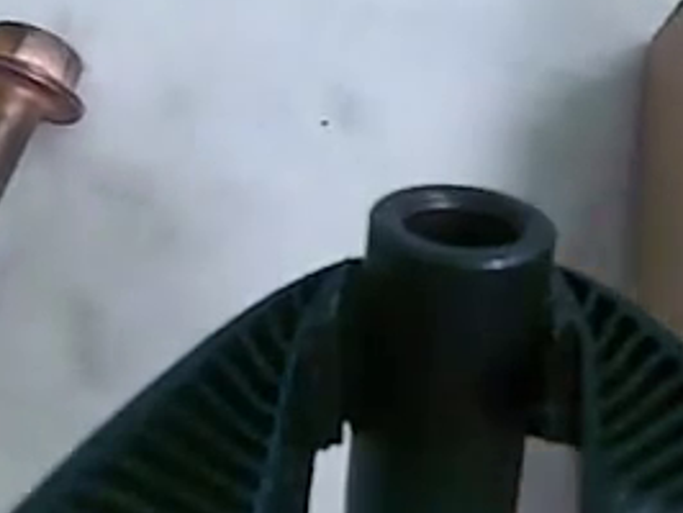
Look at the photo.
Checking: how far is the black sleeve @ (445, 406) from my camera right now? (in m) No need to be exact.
0.12 meters
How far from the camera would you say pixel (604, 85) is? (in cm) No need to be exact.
21 centimeters
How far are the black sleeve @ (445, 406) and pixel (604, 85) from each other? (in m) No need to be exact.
0.11 meters
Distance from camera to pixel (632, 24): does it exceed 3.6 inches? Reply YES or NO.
YES
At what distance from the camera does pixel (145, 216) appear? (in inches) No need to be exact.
8 inches
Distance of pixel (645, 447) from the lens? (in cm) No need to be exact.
10 centimeters
